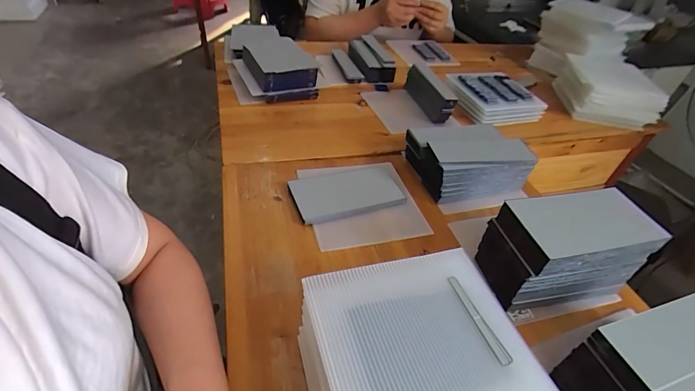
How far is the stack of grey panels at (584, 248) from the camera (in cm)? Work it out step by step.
Opposite edges: (480, 271), (666, 229)
Real span: about 22.5 cm
Span in the image = sqrt((666 - 480)^2 + (271 - 229)^2) = 191 px
Focal length: about 350 px
Distance from the camera = focal length * real span / span in the image = 350 * 22.5 / 191 = 41.2 cm
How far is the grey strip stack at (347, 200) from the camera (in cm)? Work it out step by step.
Opposite edges: (295, 204), (396, 185)
Real span: about 15.2 cm
Span in the image = sqrt((396 - 295)^2 + (204 - 185)^2) = 103 px
Distance from the camera = focal length * real span / span in the image = 350 * 15.2 / 103 = 51.7 cm
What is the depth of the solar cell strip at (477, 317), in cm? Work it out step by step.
Opposite edges: (450, 277), (508, 365)
Real span: about 8.7 cm
Span in the image = sqrt((508 - 450)^2 + (365 - 277)^2) = 105 px
Distance from the camera = focal length * real span / span in the image = 350 * 8.7 / 105 = 29.0 cm
